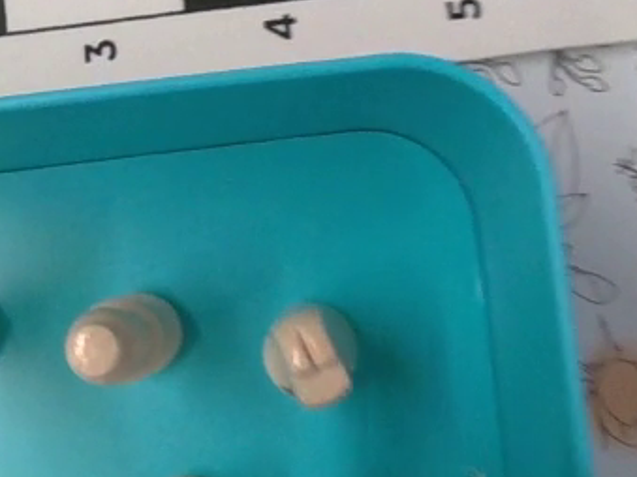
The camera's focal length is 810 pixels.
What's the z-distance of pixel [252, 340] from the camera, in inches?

6.3 inches

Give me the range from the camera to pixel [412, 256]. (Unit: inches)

6.4 inches

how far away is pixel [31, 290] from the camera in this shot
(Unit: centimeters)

16.0 centimeters

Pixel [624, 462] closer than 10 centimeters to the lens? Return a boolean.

false

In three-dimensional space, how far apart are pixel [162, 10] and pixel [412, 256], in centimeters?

7.2 centimeters

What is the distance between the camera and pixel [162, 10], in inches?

6.5 inches

